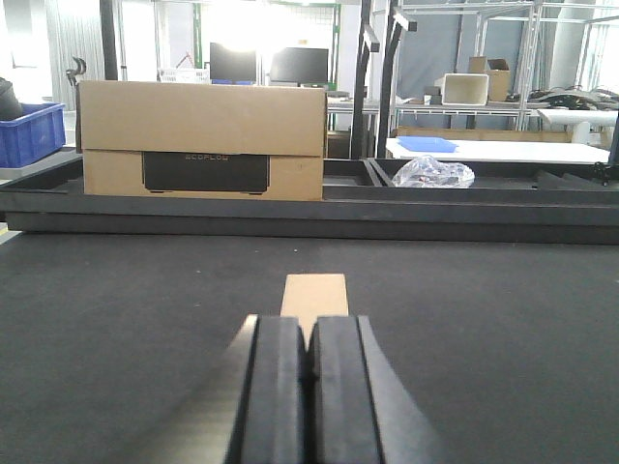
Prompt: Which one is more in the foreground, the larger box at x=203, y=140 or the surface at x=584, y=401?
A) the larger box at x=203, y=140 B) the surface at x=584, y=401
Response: B)

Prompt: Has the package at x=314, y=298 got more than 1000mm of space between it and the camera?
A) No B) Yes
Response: A)

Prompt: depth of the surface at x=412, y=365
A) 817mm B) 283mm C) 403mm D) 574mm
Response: D)

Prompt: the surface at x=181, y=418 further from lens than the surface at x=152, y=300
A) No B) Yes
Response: A)

